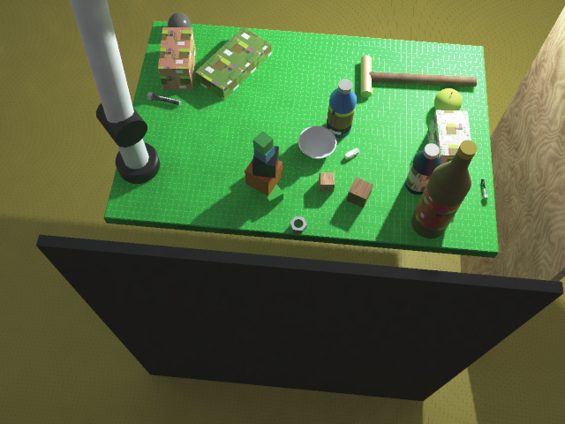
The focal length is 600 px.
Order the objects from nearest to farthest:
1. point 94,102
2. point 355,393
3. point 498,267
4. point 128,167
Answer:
1. point 128,167
2. point 498,267
3. point 355,393
4. point 94,102

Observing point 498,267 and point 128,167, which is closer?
point 128,167

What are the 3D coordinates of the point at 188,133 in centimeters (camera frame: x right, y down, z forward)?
(-22.0, -18.3, 140.6)

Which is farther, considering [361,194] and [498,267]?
[498,267]

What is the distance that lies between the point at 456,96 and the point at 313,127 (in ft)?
1.11

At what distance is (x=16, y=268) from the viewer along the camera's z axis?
82.20 inches

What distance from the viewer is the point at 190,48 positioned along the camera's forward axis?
1421 mm

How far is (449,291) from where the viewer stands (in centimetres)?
101.9

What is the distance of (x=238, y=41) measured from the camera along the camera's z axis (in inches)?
58.45

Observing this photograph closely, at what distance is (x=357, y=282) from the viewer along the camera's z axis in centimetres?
101.9

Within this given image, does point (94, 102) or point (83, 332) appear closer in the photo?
point (83, 332)

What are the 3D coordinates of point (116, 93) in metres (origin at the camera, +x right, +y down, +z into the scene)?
(-0.302, -0.217, 1.096)

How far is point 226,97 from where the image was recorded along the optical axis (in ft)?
4.76

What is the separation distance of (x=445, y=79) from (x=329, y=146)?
1.115 feet

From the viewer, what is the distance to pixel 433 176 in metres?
1.14

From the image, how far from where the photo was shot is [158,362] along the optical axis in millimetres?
1749

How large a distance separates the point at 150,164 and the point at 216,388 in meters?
0.89

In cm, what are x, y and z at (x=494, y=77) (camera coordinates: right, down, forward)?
(88.0, -55.8, 249.2)

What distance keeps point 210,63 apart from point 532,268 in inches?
36.55

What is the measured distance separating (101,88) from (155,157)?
274 millimetres

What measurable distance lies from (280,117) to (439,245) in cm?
47.4

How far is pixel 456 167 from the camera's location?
1077 millimetres

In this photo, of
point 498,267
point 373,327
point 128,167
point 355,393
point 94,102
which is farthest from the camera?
point 94,102
